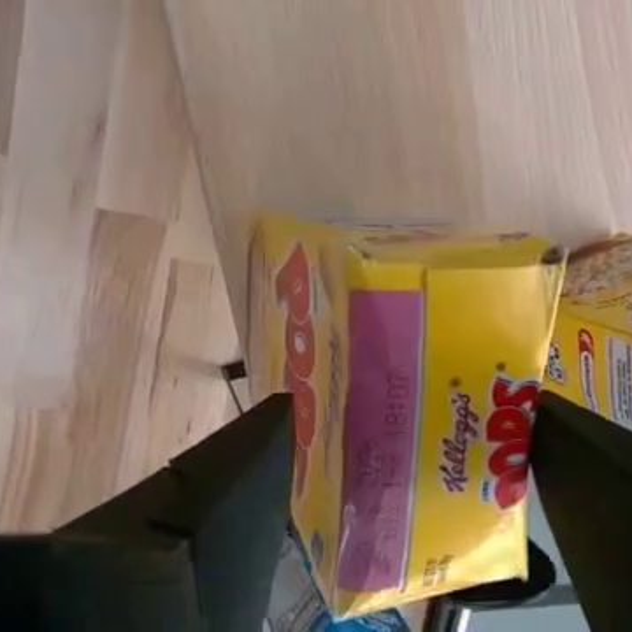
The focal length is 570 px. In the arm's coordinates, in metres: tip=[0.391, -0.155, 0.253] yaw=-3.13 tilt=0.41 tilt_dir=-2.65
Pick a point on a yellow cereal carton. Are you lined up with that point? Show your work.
Yellow cereal carton: pixel (401, 315)
Where the gripper would land: (419, 414)
Offset right in the picture: about -0.009 m
Offset up in the picture: about 0.021 m
Picture right, in the arm's axes = (cos(yaw), sin(yaw)) = (cos(-3.13), sin(-3.13)) = (-1.000, -0.012)
Picture up, in the arm's axes = (-sin(yaw), cos(yaw)) = (0.012, -1.000)
Move = offset right * picture right + offset up * picture up = -0.009 * (-1.000, -0.012) + 0.021 * (0.012, -1.000) = (0.009, -0.021) m
New position = tip + move = (0.391, -0.155) + (0.009, -0.021) = (0.400, -0.176) m
Distance to move = sqrt(0.009^2 + (-0.021)^2) = 0.023 m
Lined up (within 0.02 m)? 0.023 >= 0.02, so no
